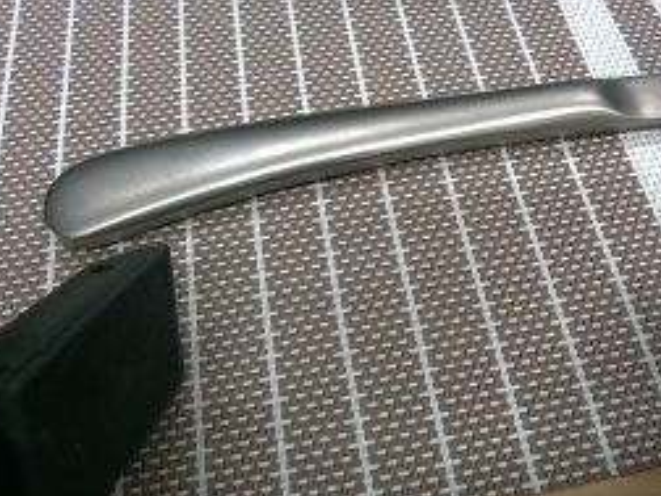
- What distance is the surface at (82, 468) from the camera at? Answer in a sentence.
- Its depth is about 6.7 cm.
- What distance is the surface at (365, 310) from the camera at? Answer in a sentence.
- Its depth is about 10.0 cm.
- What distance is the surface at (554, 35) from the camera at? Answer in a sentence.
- Its depth is about 12.6 cm.
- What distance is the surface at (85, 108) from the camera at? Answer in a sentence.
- Its depth is about 12.5 cm.
